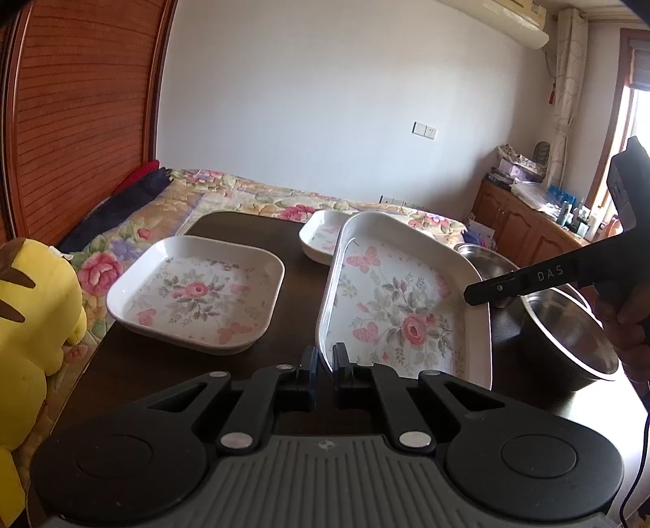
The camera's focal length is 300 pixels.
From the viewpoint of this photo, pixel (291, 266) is 34.4 centimetres away.
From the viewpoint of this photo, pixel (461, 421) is 6.2 centimetres away.
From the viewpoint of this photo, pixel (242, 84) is 160.9 centimetres away.
